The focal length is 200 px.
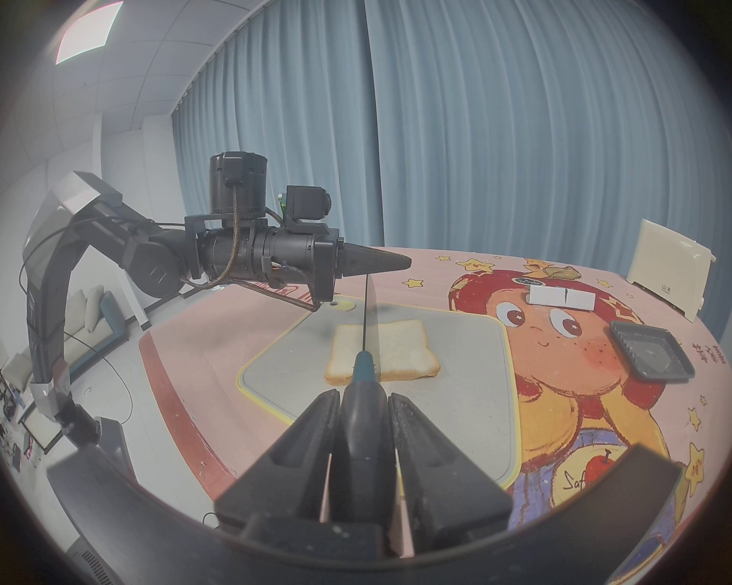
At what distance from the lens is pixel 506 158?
2.173 ft

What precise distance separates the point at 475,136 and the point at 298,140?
3.524 feet

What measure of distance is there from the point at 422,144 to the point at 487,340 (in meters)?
0.95

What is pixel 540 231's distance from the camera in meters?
0.72

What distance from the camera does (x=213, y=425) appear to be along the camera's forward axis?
12.6cm

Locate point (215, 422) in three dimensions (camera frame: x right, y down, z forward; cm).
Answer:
(-13.4, 11.7, 13.0)

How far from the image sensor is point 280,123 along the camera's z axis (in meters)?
1.04

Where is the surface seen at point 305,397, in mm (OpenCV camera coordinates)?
(-53, 92, 156)

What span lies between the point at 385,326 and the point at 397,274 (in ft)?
0.60

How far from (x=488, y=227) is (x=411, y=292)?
81.5 cm

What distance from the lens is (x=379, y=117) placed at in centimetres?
76.4

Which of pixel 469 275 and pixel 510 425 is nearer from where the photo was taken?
pixel 510 425

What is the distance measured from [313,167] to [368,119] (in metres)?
0.45

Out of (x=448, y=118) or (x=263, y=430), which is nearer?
(x=263, y=430)

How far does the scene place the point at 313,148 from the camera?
3.392 feet

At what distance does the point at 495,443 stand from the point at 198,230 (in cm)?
30.0

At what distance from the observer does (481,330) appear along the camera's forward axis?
20.8 cm

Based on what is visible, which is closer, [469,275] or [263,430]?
[263,430]

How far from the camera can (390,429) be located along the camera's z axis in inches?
2.77

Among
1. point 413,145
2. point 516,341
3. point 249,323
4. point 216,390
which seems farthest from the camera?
point 413,145

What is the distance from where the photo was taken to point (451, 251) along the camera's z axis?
0.49 m

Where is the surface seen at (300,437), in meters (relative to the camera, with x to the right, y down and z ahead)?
(-0.022, 0.049, 0.056)

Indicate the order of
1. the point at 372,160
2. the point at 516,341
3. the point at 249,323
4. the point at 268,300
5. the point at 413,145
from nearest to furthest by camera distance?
the point at 516,341, the point at 249,323, the point at 268,300, the point at 413,145, the point at 372,160
